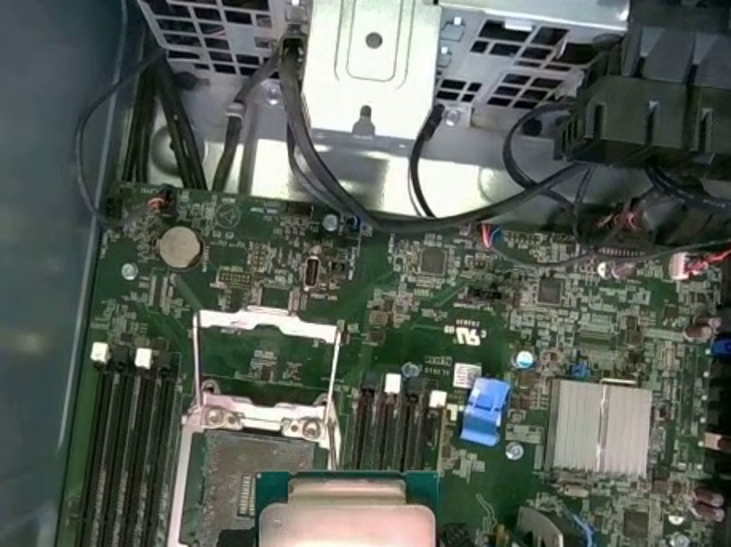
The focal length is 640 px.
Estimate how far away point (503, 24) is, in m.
0.245
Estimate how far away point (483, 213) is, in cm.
30.1
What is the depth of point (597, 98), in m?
0.239
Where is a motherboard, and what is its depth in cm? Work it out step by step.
Pixel: (595, 488)
Edges: (77, 396), (702, 462)
Span in the image = √((702 − 77)² + (462 − 396)²) = 628 px
Actual span ≈ 30.1 cm
Depth = focal length × actual span ÷ span in the image = 640 × 30.1 ÷ 628 = 30.7 cm
